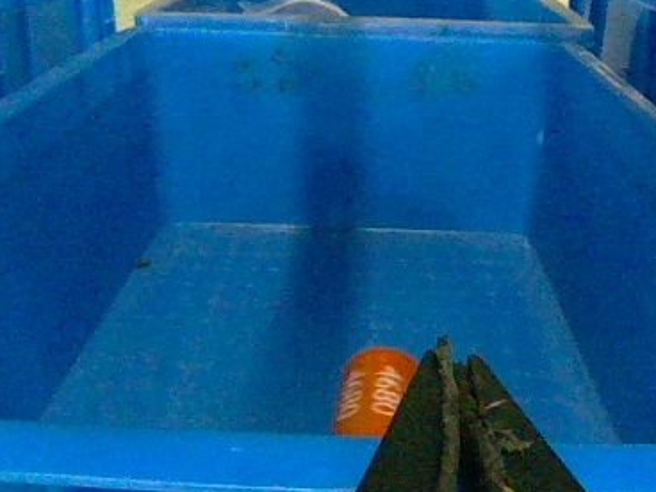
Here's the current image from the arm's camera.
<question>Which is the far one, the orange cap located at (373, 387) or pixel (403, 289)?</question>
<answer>It would be pixel (403, 289).</answer>
